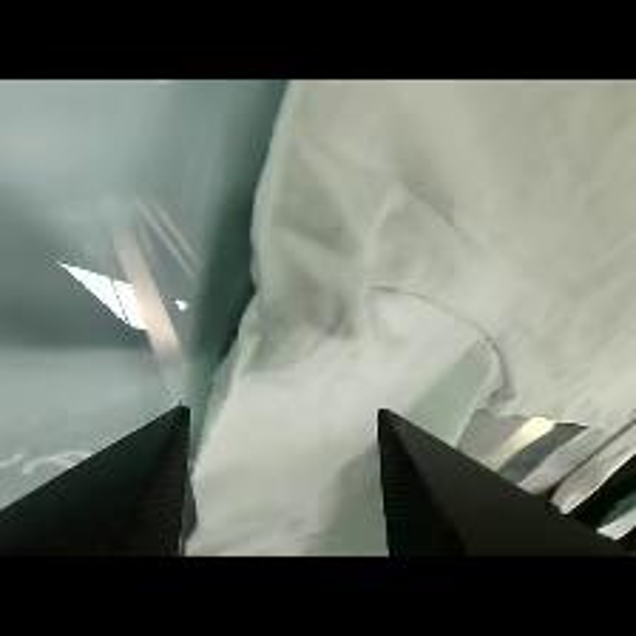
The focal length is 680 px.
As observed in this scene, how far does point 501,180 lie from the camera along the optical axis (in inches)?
8.40

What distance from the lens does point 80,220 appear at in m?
0.131

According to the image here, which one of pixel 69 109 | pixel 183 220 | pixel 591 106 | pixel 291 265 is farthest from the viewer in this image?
pixel 591 106

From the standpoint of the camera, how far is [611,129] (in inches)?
9.19

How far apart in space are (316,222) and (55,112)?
0.248 feet

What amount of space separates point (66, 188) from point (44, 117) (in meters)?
0.015

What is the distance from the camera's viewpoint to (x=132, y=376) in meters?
0.169

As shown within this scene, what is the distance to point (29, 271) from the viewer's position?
0.132m

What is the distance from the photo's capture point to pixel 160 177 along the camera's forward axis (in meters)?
0.135

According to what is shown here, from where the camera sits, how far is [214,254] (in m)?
0.158

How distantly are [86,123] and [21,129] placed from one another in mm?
11

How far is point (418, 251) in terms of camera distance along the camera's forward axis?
0.213m

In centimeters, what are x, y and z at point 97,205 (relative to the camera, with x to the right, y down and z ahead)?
(-3.8, -2.4, 13.1)

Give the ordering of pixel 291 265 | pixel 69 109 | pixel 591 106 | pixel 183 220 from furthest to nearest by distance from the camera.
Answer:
1. pixel 591 106
2. pixel 291 265
3. pixel 183 220
4. pixel 69 109

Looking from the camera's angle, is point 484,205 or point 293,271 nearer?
point 293,271

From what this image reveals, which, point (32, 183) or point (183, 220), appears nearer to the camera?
point (32, 183)

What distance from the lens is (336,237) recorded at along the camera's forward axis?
18.2 cm

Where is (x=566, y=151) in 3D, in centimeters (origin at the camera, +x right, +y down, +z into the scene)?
(8.9, -5.9, 22.6)

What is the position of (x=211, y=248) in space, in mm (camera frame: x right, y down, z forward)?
(-19, -18, 156)

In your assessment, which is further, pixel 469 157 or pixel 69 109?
pixel 469 157

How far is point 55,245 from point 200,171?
3.2 centimetres

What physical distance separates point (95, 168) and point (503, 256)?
6.69 inches
